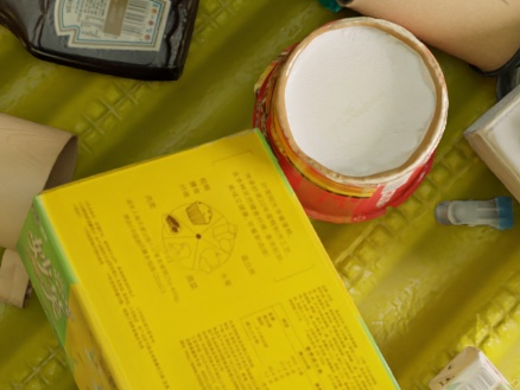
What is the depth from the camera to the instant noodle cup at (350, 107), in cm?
72.5
